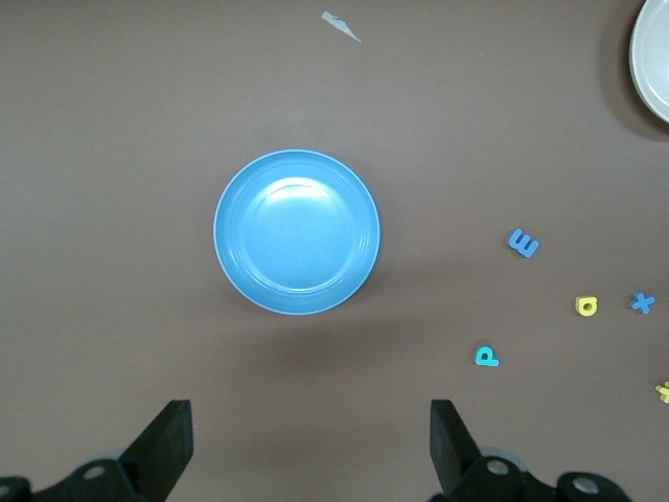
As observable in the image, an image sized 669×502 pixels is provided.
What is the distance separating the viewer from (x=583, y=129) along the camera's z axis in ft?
1.629

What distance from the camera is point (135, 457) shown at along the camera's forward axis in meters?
0.114

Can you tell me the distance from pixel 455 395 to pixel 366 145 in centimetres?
34.7

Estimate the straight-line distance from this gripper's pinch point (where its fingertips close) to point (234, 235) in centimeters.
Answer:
35.4

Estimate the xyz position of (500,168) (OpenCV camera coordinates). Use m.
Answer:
(0.202, -0.108, 0.501)

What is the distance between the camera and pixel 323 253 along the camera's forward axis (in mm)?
502

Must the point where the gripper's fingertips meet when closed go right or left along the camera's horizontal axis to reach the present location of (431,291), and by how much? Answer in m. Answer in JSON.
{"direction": "right", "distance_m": 0.130}

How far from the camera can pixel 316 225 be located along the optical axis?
49.8cm

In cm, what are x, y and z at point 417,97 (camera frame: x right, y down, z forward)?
(9.6, -19.0, 48.6)

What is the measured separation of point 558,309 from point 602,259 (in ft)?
0.276

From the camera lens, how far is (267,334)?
52.1 centimetres

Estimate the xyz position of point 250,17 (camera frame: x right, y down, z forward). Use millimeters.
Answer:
(-102, -278, 468)

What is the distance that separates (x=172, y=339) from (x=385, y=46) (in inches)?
17.60

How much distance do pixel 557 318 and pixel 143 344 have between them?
21.28 inches

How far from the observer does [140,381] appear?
52.6 centimetres

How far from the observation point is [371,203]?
0.476 meters

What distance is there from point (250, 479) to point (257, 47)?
0.556 metres

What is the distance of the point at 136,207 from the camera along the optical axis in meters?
0.495

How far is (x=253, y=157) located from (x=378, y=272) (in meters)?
0.210

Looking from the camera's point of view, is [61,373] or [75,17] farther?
[61,373]

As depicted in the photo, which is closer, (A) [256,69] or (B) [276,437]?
(A) [256,69]

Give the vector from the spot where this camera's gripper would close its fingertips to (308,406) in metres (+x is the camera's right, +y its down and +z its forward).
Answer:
(-0.028, 0.138, 0.373)

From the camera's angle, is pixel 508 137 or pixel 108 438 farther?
pixel 108 438

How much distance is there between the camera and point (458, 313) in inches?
20.66

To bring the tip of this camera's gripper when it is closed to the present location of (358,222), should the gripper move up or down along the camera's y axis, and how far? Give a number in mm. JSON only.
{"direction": "up", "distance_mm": 103}
